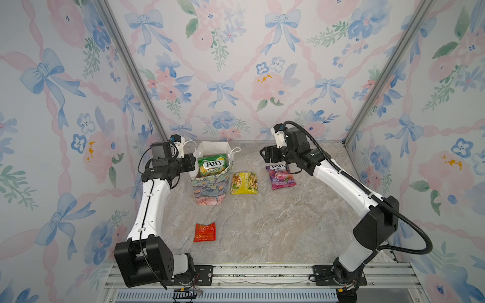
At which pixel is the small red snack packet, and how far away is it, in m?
(202, 233), 0.847 m
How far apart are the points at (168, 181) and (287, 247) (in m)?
0.587
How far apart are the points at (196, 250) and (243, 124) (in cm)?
73.7
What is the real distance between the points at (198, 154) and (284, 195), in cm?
48.7
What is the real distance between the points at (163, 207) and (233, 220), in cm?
45.0
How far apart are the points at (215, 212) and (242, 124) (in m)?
0.552
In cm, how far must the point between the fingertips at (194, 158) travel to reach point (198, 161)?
2.4
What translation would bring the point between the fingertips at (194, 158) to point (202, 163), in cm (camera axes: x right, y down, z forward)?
2.9, 2.3, 2.4
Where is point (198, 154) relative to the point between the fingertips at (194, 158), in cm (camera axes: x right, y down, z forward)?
0.4, -2.2, 5.1
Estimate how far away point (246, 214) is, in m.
0.922
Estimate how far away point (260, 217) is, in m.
0.912
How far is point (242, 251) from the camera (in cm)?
81.7
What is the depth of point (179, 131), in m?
1.209
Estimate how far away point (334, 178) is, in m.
0.528
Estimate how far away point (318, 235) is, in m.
0.863
